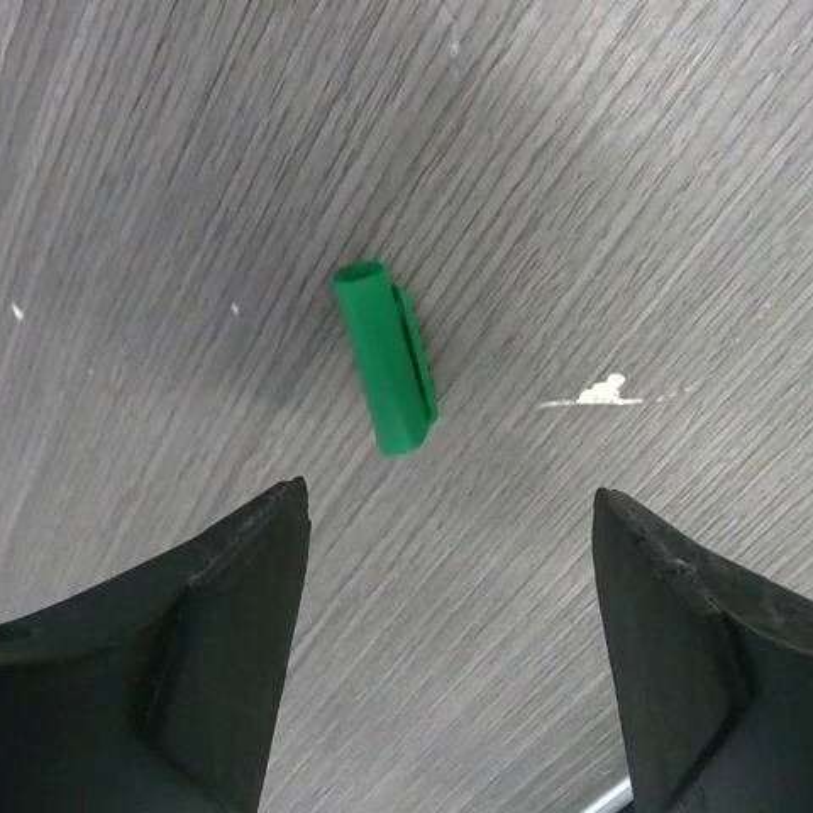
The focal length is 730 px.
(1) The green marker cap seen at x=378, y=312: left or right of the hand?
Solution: Left
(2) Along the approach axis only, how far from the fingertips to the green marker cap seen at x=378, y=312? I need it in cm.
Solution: About 2.6 centimeters
